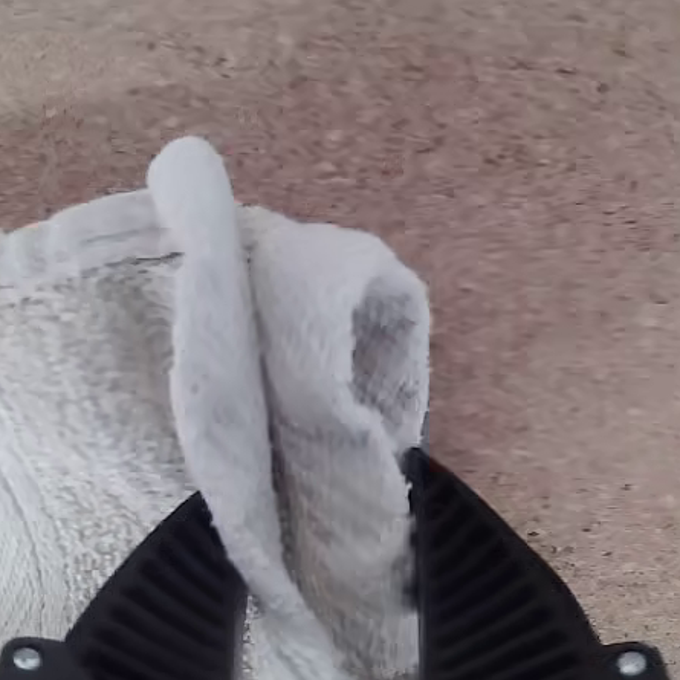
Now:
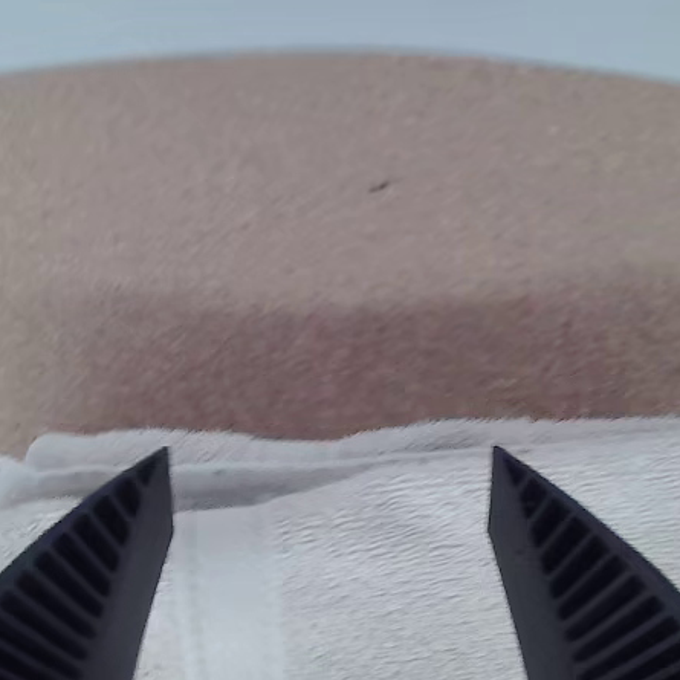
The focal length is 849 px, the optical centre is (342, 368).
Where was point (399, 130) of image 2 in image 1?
out of view
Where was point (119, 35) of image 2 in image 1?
out of view
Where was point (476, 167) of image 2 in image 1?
out of view
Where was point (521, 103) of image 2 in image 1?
out of view
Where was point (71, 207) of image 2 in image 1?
out of view
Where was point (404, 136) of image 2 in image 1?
out of view
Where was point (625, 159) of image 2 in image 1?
out of view
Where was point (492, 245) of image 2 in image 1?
out of view
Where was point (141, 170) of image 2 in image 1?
out of view
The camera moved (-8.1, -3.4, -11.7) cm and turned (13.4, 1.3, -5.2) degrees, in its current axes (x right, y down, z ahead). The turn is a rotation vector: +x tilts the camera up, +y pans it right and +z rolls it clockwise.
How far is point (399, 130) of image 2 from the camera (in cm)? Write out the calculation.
Match in image 1: out of view, so can't triangulate
Depth ~ 25.9 cm
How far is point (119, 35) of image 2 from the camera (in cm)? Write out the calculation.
Match in image 1: out of view, so can't triangulate
Depth ~ 27.2 cm
